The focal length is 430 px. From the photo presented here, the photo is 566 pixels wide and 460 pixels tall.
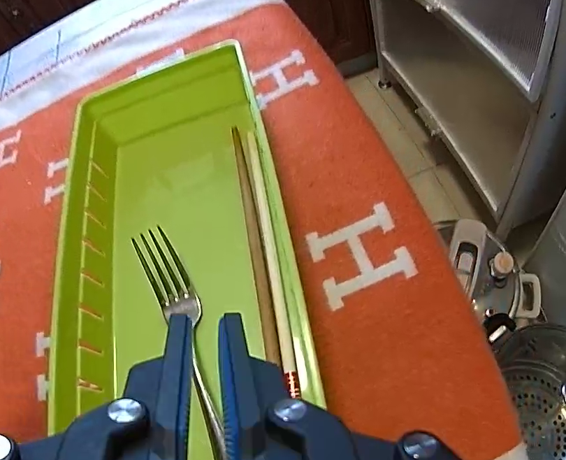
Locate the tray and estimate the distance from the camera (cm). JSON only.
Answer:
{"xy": [70, 265], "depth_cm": 20.0}

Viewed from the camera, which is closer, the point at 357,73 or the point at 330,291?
the point at 330,291

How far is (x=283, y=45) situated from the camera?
0.31 m

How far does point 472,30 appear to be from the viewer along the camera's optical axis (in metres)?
0.57

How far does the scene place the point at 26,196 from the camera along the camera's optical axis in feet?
0.97

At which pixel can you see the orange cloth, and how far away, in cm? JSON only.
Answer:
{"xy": [369, 181], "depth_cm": 23.3}

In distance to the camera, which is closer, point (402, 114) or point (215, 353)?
point (215, 353)

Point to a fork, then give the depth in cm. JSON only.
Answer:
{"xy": [165, 272], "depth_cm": 22.9}

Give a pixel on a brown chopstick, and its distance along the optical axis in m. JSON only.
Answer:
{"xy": [255, 236], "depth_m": 0.227}

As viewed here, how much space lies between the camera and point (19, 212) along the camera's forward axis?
28.6 cm

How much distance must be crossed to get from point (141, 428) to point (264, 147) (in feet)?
0.49

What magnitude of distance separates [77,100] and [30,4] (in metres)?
0.60

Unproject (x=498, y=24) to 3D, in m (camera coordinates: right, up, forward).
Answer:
(0.324, 0.284, 0.508)

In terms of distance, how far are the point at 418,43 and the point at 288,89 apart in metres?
0.68

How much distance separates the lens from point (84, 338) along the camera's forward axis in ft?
0.63

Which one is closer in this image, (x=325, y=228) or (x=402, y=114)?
(x=325, y=228)

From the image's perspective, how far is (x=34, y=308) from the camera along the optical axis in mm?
239

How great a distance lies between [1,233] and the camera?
0.919 ft

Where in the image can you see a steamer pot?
[565, 412]

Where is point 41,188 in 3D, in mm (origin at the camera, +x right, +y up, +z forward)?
(-187, 32, 295)

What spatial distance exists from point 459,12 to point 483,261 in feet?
1.38

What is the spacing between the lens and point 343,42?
3.467 ft
